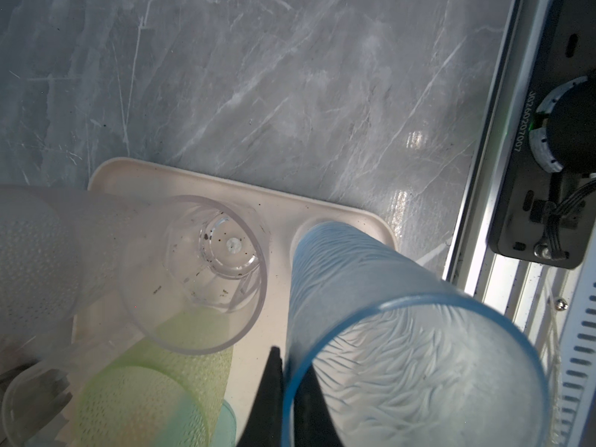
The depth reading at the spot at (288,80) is twenty-one centimetres.
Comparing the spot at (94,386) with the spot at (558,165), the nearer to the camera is the spot at (94,386).
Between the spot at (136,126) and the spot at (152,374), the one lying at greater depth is the spot at (136,126).
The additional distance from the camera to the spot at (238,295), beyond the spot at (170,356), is nine centimetres.
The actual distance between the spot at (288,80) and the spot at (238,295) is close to eighteen centimetres.
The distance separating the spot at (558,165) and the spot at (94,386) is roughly thirty-four centimetres.
